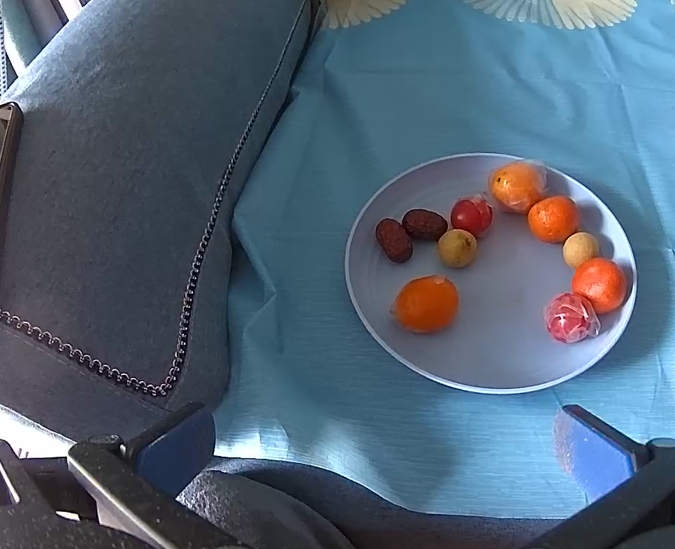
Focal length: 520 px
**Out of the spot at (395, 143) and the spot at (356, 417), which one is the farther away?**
The spot at (395, 143) lies farther out.

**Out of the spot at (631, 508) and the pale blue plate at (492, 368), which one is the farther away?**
The pale blue plate at (492, 368) lies farther out.

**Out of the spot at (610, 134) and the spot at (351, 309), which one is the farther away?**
The spot at (610, 134) lies farther out.

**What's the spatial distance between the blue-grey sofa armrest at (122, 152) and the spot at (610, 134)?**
Straight line: 399 mm.

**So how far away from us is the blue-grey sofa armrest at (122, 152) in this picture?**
Around 296 mm.

